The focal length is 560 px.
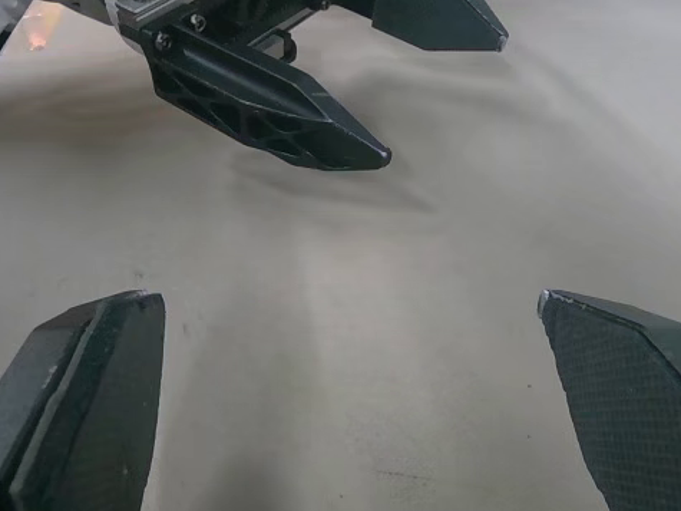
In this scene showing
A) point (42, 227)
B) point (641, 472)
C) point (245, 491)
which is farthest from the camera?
point (42, 227)

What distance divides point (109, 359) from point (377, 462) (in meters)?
0.05

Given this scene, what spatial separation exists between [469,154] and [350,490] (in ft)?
0.38

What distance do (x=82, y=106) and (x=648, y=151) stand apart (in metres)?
0.21

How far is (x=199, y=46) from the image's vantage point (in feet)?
0.50

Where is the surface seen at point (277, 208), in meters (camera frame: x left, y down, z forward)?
(0.019, -0.014, 0.163)

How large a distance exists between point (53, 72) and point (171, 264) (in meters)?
0.18

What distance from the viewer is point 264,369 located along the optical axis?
4.68 inches

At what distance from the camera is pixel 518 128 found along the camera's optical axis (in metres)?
0.19

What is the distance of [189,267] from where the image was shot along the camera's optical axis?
145 mm

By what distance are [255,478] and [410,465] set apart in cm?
2.8

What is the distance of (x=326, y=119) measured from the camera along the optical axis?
141 mm

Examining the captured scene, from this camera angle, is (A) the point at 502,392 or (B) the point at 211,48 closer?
(A) the point at 502,392

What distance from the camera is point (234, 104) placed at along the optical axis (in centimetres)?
15.0

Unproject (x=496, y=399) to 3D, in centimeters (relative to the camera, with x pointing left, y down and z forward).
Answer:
(-3.0, 2.8, 10.9)

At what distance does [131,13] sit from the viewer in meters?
0.15

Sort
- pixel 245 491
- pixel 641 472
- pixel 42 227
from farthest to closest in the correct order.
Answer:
pixel 42 227, pixel 245 491, pixel 641 472

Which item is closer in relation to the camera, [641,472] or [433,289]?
[641,472]

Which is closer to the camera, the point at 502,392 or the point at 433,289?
the point at 502,392

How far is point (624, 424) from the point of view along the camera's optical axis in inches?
3.18

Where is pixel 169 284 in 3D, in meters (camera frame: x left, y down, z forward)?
(0.044, 0.008, 0.140)

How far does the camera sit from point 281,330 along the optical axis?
127 mm

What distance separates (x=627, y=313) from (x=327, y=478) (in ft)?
0.19
